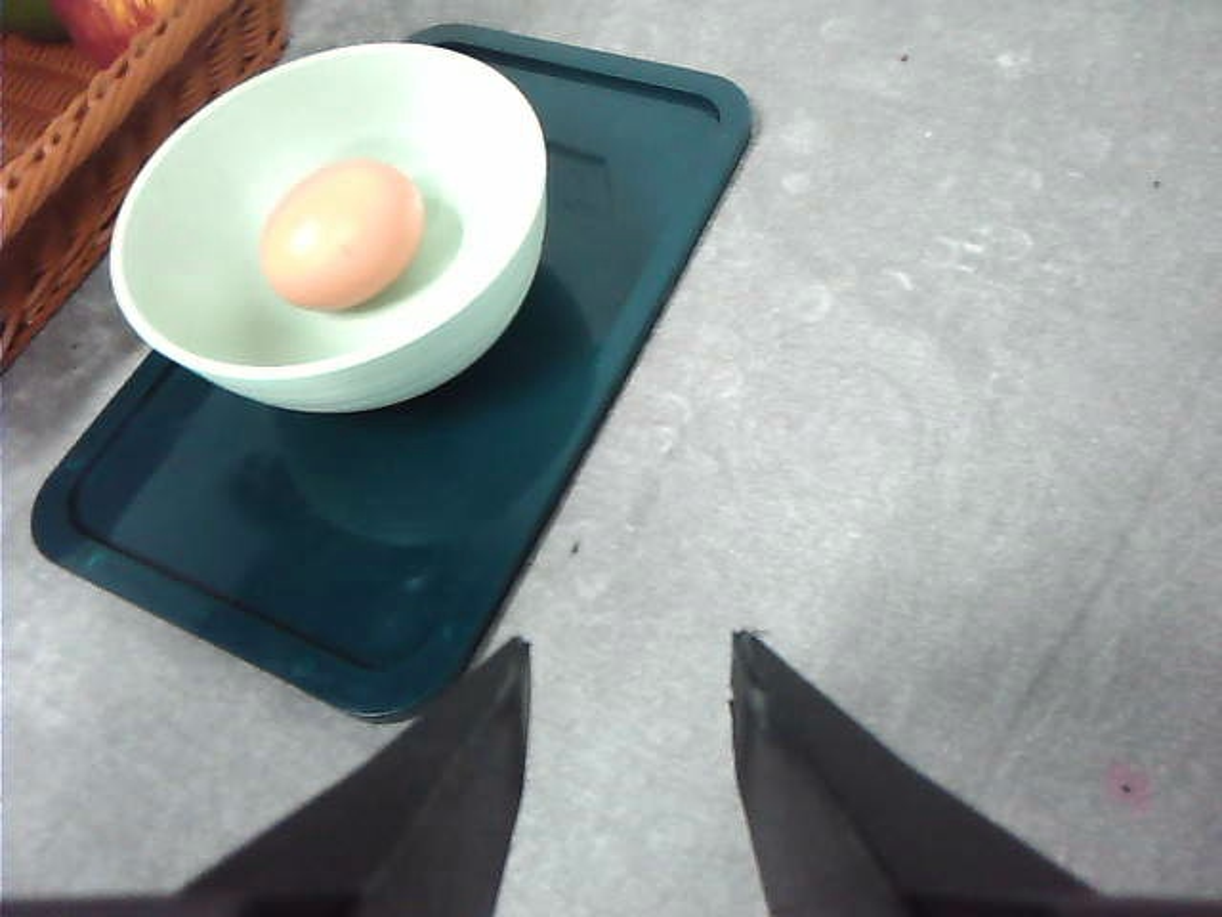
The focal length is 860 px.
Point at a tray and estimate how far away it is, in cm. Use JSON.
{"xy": [346, 553], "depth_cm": 27.0}
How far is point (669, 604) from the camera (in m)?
0.253
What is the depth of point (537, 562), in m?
0.264
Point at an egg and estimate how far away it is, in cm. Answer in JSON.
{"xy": [340, 237], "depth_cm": 28.0}
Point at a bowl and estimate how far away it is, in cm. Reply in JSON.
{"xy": [426, 109], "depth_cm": 29.7}
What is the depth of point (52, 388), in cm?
31.9
